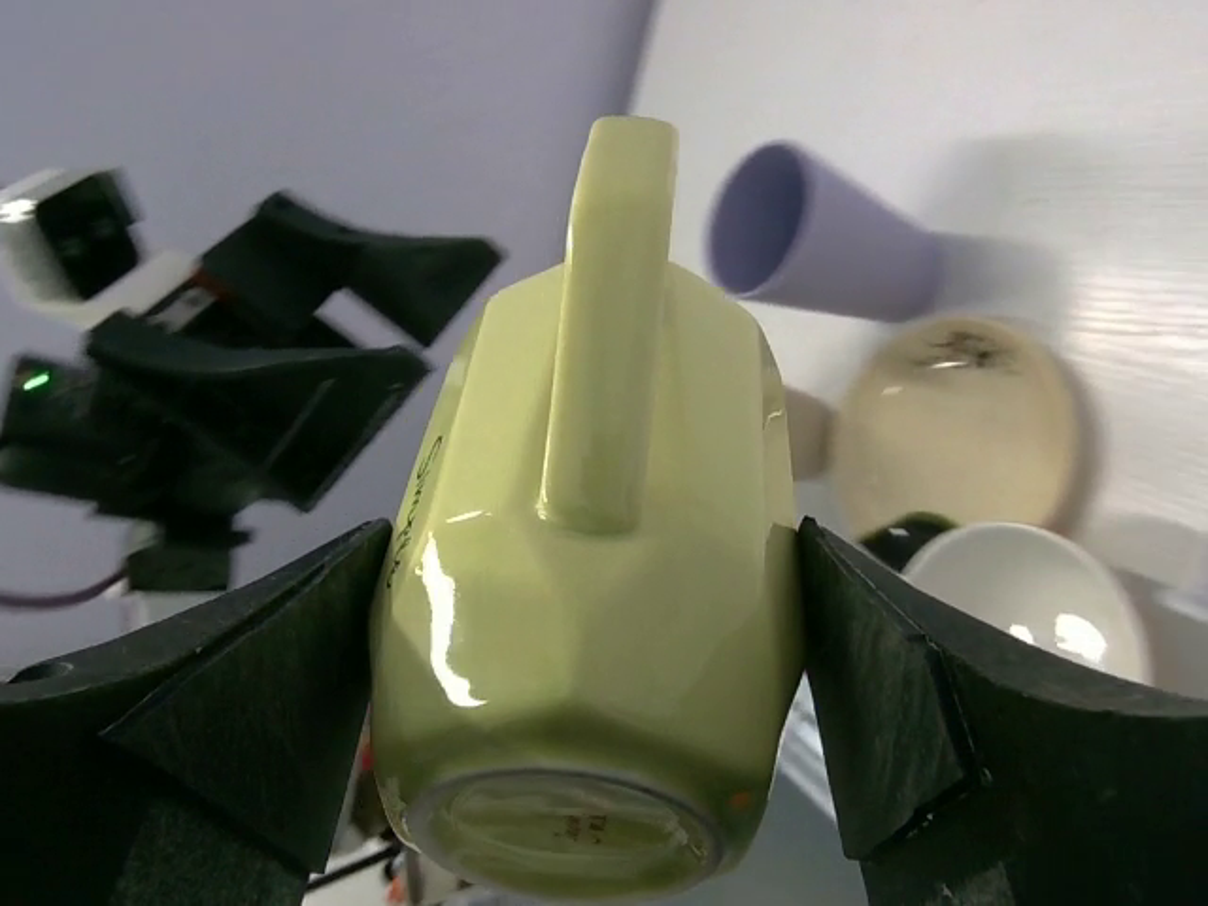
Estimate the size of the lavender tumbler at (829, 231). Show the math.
Actual size ~ 14.0 cm
Edge pixels: (712, 211), (939, 251)
Size in the image = sqrt((939 - 712)**2 + (251 - 211)**2) = 230 px
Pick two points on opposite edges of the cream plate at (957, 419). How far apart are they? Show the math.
Actual size ~ 14.6 cm
Edge pixels: (835, 430), (1076, 416)
Size in the image = sqrt((1076 - 835)**2 + (430 - 416)**2) = 241 px
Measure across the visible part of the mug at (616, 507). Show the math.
Actual size ~ 6.9 cm
Edge pixels: (401, 507), (793, 507)
Size in the image = 793 - 401 = 392 px
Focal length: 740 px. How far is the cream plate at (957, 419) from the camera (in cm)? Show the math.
Depth = focal length * actual size / size in the image = 740 * 14.6 / 241 = 44.8 cm
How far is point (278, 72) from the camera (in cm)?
66.8
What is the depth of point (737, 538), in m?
0.116
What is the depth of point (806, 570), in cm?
13.9
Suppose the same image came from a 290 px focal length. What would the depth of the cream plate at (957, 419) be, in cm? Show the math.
Depth = focal length * actual size / size in the image = 290 * 14.6 / 241 = 17.6 cm
